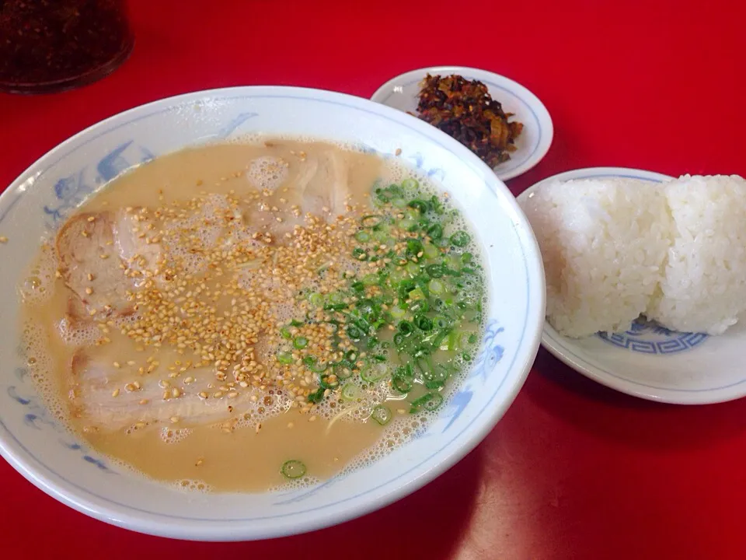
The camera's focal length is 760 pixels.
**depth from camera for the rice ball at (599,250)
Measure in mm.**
294 millimetres.

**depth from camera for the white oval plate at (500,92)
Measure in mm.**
418 millimetres.

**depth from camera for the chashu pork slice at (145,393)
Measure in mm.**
254 millimetres.

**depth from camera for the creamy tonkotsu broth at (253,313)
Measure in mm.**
272 millimetres.

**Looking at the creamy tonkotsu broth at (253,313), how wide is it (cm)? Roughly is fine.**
16 centimetres.

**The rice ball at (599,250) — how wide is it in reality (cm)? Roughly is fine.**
6 centimetres.

